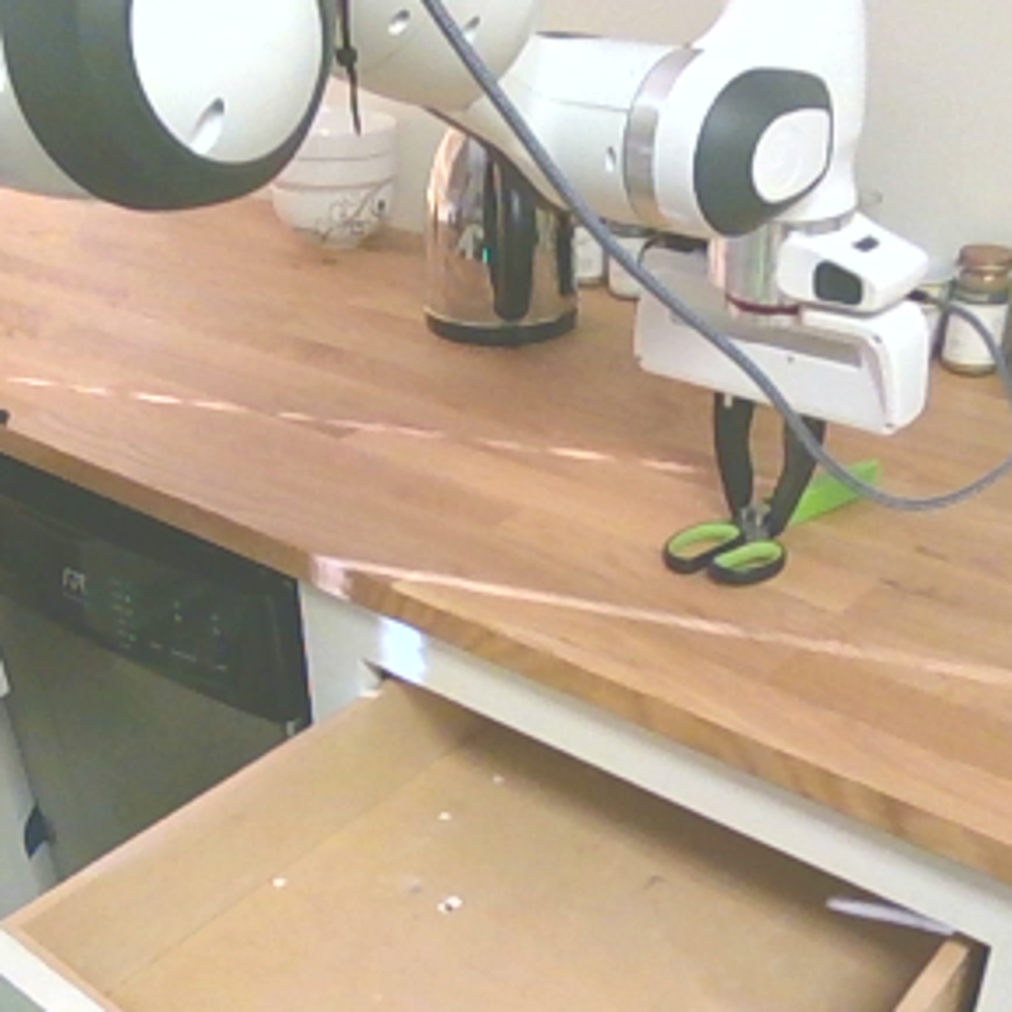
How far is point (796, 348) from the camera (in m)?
0.84
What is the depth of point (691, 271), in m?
0.87
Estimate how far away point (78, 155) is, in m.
0.40
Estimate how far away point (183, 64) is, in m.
0.38
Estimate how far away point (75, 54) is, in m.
0.37
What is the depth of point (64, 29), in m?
0.37
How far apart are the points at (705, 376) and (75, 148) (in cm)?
56.5
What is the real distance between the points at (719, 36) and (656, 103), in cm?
5.3
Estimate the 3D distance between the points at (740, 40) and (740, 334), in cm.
19.8
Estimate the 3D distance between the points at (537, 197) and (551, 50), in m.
0.08
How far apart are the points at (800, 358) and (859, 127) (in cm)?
13.6
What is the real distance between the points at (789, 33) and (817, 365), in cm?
19.5
